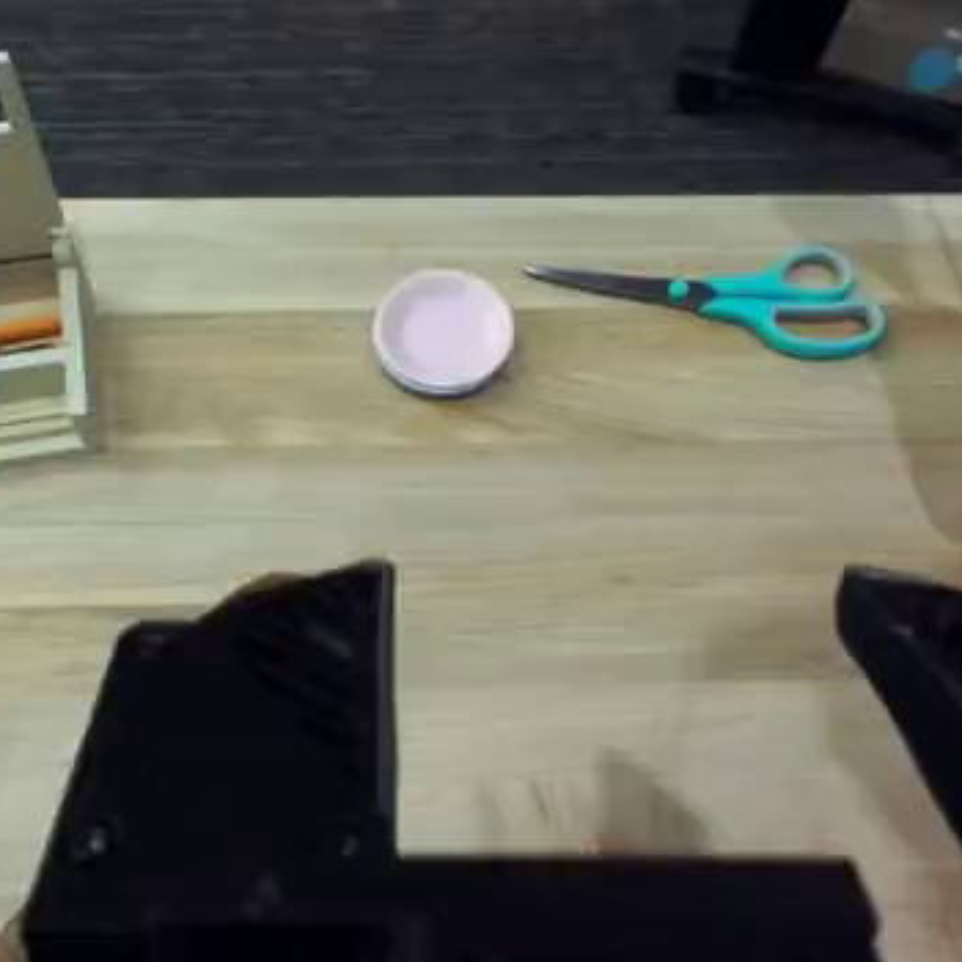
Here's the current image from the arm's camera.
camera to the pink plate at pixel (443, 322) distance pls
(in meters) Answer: Roughly 0.587 m.
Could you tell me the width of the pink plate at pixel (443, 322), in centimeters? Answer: Roughly 8.0 cm.
